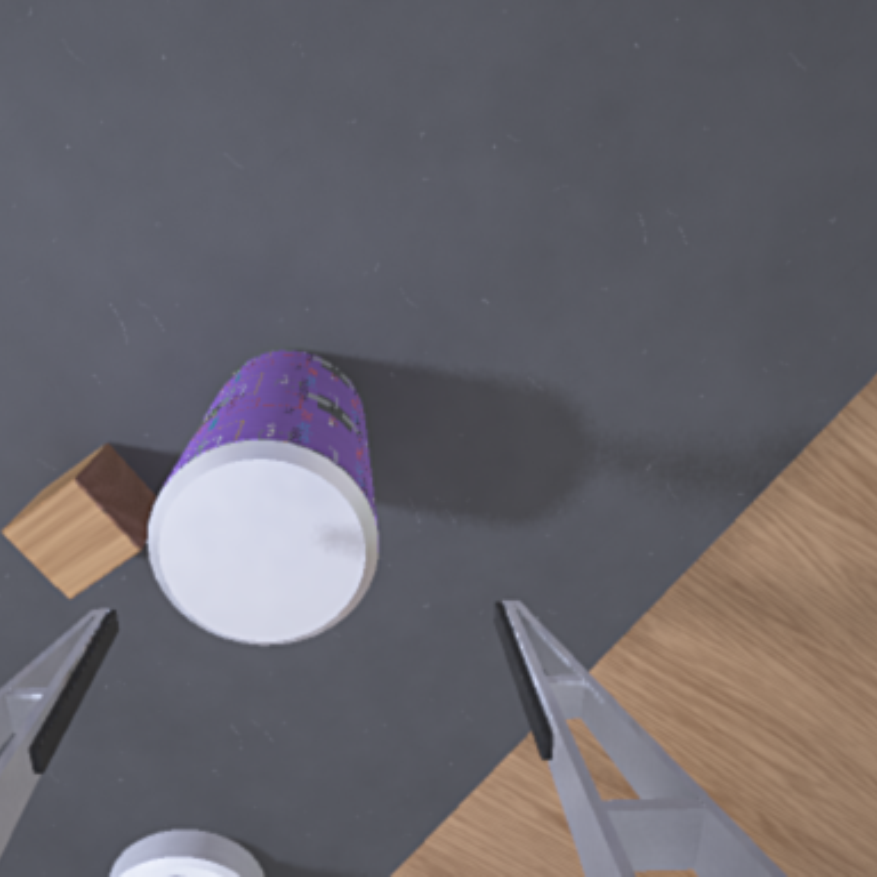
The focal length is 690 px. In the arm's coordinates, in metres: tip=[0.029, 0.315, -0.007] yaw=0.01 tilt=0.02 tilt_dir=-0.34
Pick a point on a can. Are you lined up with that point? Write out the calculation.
Can: at (270, 505)
Where the gripper would land: (314, 508)
Error right in the picture ≈ -0.012 m
Error up in the picture ≈ 0.001 m
Picture right, in the arm's axes = (cos(yaw), sin(yaw)) = (cos(0.01), sin(0.01)) = (1.000, 0.010)
Picture up, in the arm's axes = (-sin(yaw), cos(yaw)) = (-0.010, 1.000)
Move = error right * picture right + error up * picture up = -0.012 * (1.000, 0.010) + 0.001 * (-0.010, 1.000) = (-0.012, 0.001) m
Goal = tip + move = (0.029, 0.315) + (-0.012, 0.001) = (0.017, 0.316) m
Distance to move = sqrt((-0.012)^2 + 0.001^2) = 0.012 m
Lined up (within 0.02 m)? 0.012 < 0.02, so yes
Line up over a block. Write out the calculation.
Block: at (85, 521)
Where the gripper would land: (314, 508)
Error right in the picture ≈ -0.095 m
Error up in the picture ≈ -0.040 m
Picture right, in the arm's axes = (cos(yaw), sin(yaw)) = (cos(0.01), sin(0.01)) = (1.000, 0.010)
Picture up, in the arm's axes = (-sin(yaw), cos(yaw)) = (-0.010, 1.000)
Move = error right * picture right + error up * picture up = -0.095 * (1.000, 0.010) + (-0.040) * (-0.010, 1.000) = (-0.095, -0.041) m
Goal = tip + move = (0.029, 0.315) + (-0.095, -0.041) = (-0.066, 0.274) m
Distance to move = sqrt((-0.095)^2 + (-0.041)^2) = 0.103 m
Already lined up (within 0.02 m)? 0.103 >= 0.02, so no
